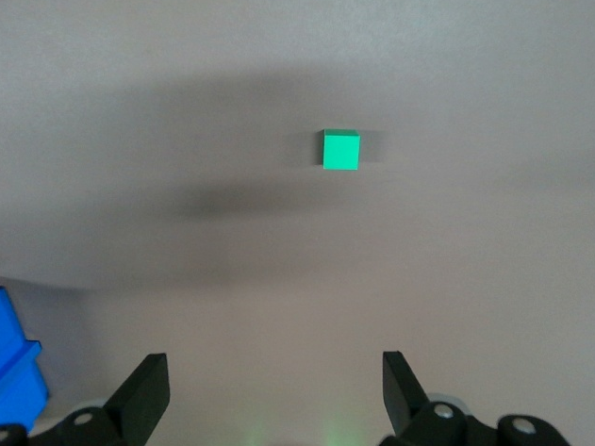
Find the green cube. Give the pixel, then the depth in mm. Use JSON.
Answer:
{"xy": [341, 152], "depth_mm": 375}

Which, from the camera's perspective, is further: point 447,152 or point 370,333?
point 370,333

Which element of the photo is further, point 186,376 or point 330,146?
point 186,376

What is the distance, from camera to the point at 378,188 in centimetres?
42.2

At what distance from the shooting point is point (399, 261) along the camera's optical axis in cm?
46.1

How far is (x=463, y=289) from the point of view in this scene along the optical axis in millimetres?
473

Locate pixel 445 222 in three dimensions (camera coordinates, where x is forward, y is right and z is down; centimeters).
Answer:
(43.5, 17.8, -0.1)

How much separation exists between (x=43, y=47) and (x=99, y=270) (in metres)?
0.271

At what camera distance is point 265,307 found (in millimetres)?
504

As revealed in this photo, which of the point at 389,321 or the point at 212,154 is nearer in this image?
the point at 212,154

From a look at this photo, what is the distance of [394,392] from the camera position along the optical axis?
13.0 centimetres

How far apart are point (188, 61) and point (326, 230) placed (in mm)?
241

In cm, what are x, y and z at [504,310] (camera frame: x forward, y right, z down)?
(48.4, 27.7, 11.8)

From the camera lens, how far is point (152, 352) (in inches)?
21.62

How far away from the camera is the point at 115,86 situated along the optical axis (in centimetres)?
38.9

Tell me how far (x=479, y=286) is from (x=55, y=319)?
1.966ft

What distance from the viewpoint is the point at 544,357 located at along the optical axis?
1.687ft

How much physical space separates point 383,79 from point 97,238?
1.304ft
